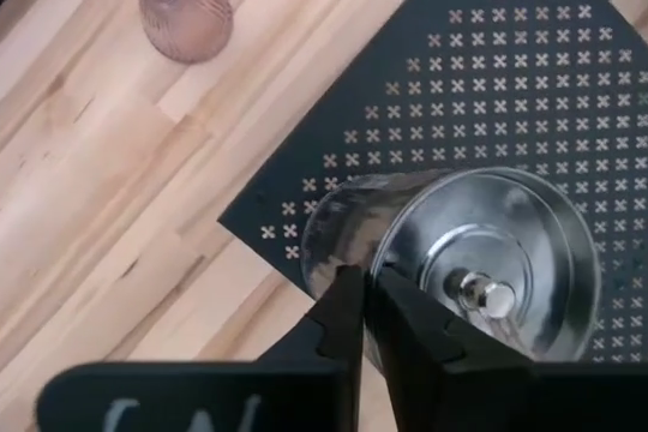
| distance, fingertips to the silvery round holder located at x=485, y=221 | 0.043 m. |
